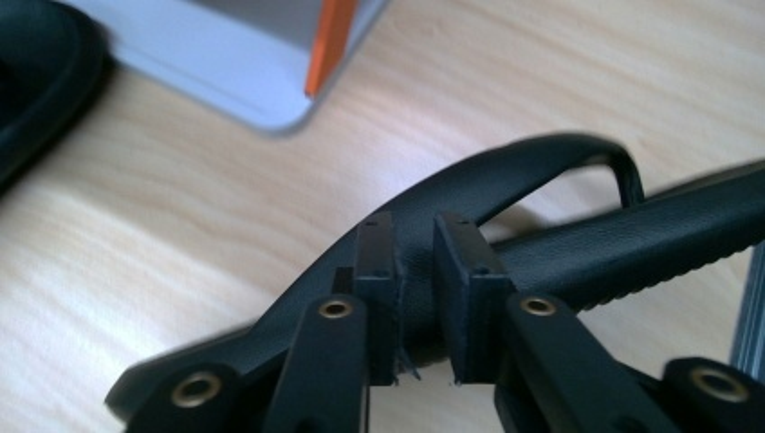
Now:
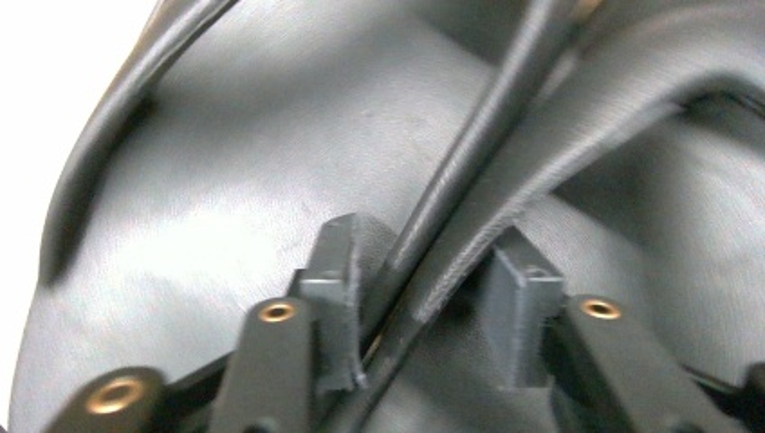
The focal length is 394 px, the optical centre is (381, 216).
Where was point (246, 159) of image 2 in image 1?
out of view
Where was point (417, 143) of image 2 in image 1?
out of view
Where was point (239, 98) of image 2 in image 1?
out of view
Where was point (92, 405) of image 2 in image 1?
on the gripper
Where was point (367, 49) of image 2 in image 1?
out of view
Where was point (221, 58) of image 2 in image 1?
out of view
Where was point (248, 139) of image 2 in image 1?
out of view
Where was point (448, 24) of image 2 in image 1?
out of view
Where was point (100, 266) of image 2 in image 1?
out of view
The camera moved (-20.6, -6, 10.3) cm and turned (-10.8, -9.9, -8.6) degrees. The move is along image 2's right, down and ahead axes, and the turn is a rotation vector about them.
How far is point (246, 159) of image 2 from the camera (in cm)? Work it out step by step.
Same point in image 1: out of view, so can't triangulate
Depth by eye ~ 13.0 cm
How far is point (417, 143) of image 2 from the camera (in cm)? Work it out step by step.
Same point in image 1: out of view, so can't triangulate
Depth by eye ~ 12.5 cm
